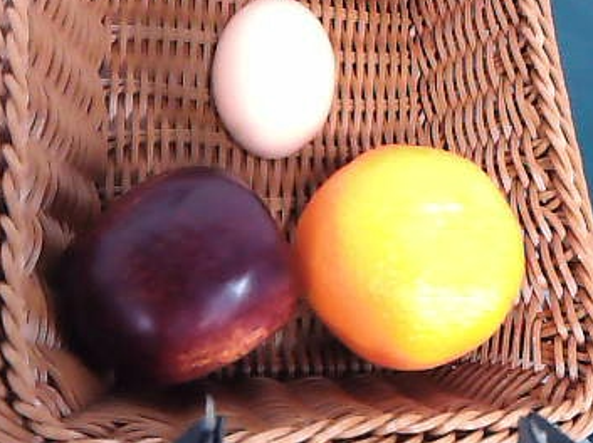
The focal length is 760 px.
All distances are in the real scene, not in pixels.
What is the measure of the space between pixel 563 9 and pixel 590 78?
0.128 feet

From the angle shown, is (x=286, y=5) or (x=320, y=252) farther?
(x=286, y=5)

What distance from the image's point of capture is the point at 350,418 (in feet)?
0.71

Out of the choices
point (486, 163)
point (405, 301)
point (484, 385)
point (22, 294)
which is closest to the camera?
point (22, 294)

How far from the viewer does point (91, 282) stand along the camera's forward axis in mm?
218

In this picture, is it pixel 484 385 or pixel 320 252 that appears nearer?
pixel 320 252

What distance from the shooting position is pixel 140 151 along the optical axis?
291mm

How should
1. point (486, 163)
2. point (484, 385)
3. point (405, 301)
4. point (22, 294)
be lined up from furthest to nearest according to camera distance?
point (486, 163) > point (484, 385) > point (405, 301) > point (22, 294)

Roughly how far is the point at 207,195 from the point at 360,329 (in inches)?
2.53

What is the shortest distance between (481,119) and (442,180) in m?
0.07

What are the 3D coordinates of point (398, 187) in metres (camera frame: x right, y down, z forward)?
(0.033, -0.011, 0.243)

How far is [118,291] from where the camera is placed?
0.21 meters

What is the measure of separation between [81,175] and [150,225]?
0.192 ft

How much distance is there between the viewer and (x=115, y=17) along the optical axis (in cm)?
30.4

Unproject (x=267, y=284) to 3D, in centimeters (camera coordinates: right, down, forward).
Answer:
(-0.8, 1.8, 22.2)

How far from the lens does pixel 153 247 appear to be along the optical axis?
0.21 meters

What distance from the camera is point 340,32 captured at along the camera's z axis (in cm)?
33.1

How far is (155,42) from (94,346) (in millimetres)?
132

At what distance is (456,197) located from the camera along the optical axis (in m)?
0.24

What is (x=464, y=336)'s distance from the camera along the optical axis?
0.24 m

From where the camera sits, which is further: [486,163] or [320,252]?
[486,163]

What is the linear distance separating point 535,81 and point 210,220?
0.14 m

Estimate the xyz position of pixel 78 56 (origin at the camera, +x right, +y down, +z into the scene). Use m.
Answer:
(-0.074, -0.056, 0.274)
